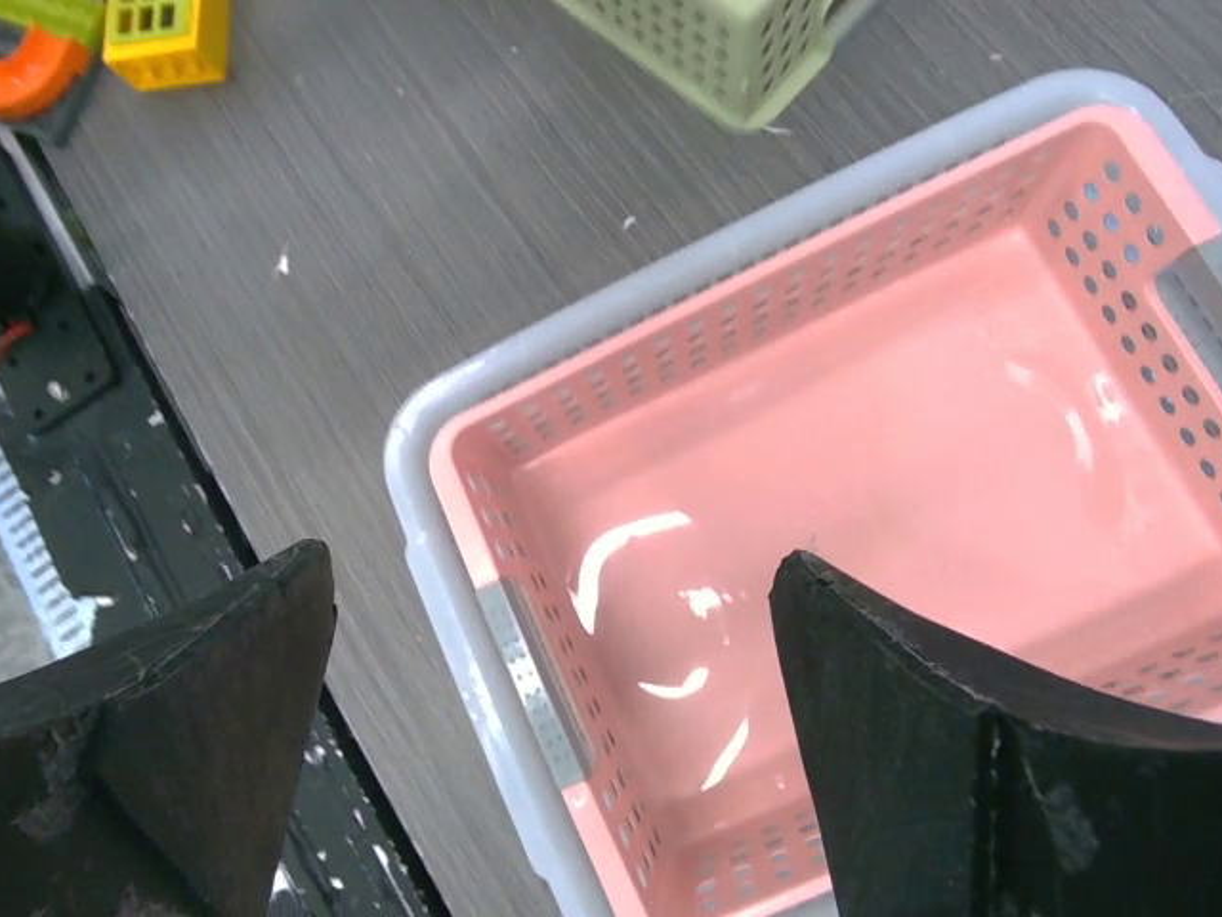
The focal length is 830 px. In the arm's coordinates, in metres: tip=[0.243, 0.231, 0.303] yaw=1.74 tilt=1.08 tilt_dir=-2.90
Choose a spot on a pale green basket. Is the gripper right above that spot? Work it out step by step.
Pale green basket: pixel (736, 52)
Going straight down, the gripper lands at: (639, 612)
Error right in the picture ≈ 0.056 m
Error up in the picture ≈ 0.264 m
Picture right, in the arm's axes = (cos(yaw), sin(yaw)) = (cos(1.74), sin(1.74)) = (-0.168, 0.986)
Picture up, in the arm's axes = (-sin(yaw), cos(yaw)) = (-0.986, -0.168)
Move = error right × picture right + error up × picture up = 0.056 × (-0.168, 0.986) + 0.264 × (-0.986, -0.168) = (-0.270, 0.011) m
Target = tip + move = (0.243, 0.231) + (-0.270, 0.011) = (-0.027, 0.242) m
Distance to move = √((-0.270)² + 0.011²) = 0.270 m
Lined up (within 0.02 m)? 0.270 ≥ 0.02, so no
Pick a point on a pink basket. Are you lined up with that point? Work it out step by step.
Pink basket: pixel (932, 405)
Going straight down, the gripper lands at: (639, 612)
Error right in the picture ≈ 0.141 m
Error up in the picture ≈ 0.094 m
Picture right, in the arm's axes = (cos(yaw), sin(yaw)) = (cos(1.74), sin(1.74)) = (-0.168, 0.986)
Picture up, in the arm's axes = (-sin(yaw), cos(yaw)) = (-0.986, -0.168)
Move = error right × picture right + error up × picture up = 0.141 × (-0.168, 0.986) + 0.094 × (-0.986, -0.168) = (-0.116, 0.123) m
Target = tip + move = (0.243, 0.231) + (-0.116, 0.123) = (0.127, 0.354) m
Distance to move = √((-0.116)² + 0.123²) = 0.169 m
Lined up (within 0.02 m)? 0.169 ≥ 0.02, so no
